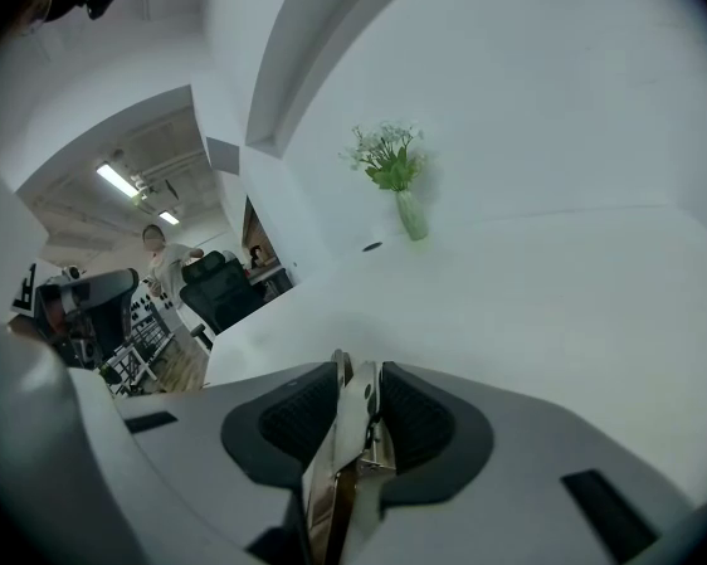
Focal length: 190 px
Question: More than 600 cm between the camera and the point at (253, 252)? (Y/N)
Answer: N

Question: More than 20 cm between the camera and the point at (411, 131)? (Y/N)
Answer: Y

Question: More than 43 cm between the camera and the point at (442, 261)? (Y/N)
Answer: N

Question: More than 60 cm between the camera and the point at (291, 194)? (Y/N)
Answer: Y

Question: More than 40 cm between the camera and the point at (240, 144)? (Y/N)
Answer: Y

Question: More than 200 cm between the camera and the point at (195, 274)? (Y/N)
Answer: N

